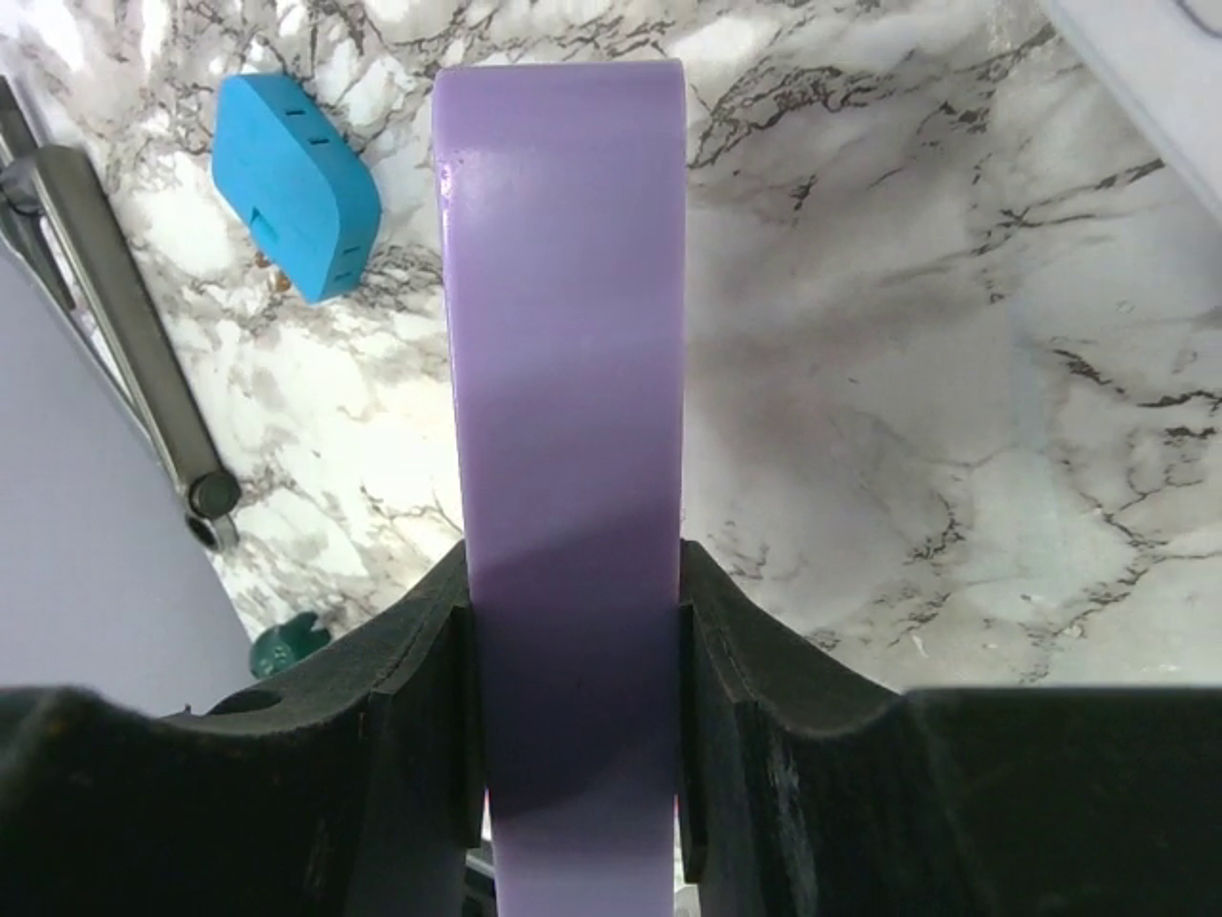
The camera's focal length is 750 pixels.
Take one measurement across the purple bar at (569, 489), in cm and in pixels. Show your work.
Real size ≈ 3.0 cm
Edges: (463, 489), (678, 489)
Apparent size = 678 - 463 = 215 px
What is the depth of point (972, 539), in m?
0.166
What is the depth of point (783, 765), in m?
0.051
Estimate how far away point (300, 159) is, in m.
0.229
